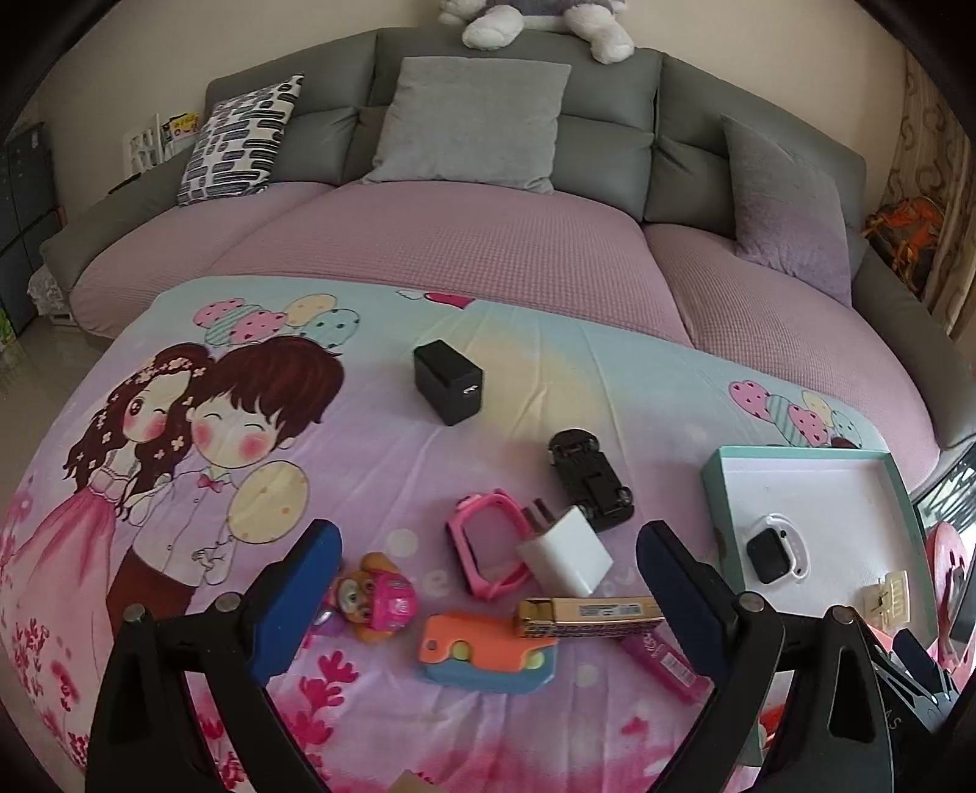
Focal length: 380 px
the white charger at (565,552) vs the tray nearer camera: The white charger
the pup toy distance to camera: 15.8 cm
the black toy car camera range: 22.4 cm
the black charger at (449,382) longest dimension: 6.5 cm
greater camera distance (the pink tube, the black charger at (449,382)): The black charger
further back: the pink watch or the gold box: The pink watch
